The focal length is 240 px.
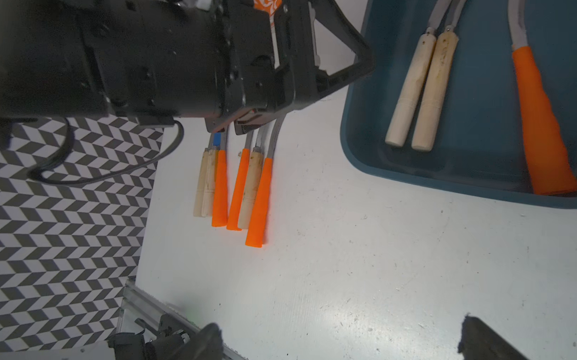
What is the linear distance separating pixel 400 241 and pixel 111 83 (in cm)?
28.8

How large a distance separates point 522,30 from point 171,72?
0.32 m

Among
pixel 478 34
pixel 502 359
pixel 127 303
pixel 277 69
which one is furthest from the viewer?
pixel 127 303

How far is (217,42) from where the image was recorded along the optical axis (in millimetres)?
146

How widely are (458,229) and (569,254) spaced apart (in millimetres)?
89

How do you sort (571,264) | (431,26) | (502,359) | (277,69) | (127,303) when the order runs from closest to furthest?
(502,359) < (277,69) < (571,264) < (431,26) < (127,303)

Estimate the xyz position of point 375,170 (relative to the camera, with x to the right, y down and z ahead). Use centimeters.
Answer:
(8.7, -0.8, 22.6)

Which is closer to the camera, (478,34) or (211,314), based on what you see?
(478,34)

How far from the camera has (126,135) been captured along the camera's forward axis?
63.1cm

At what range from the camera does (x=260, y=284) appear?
1.286 ft

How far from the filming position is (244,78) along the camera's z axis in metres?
0.13

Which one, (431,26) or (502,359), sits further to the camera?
(431,26)

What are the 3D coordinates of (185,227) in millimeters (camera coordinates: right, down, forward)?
(-219, 98, 543)

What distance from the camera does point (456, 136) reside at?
0.25 metres

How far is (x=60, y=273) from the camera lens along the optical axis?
23.61 inches

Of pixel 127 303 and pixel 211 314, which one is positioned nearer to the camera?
pixel 211 314

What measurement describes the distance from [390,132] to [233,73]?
20.6 cm

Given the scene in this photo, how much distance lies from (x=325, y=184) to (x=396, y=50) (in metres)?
0.19

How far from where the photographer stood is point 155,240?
612 millimetres

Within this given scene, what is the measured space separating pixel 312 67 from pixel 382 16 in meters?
0.21

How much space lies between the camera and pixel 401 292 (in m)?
0.26

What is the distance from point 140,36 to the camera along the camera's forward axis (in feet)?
0.42

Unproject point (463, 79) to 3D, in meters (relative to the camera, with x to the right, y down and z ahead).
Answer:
(0.199, -0.106, 0.254)
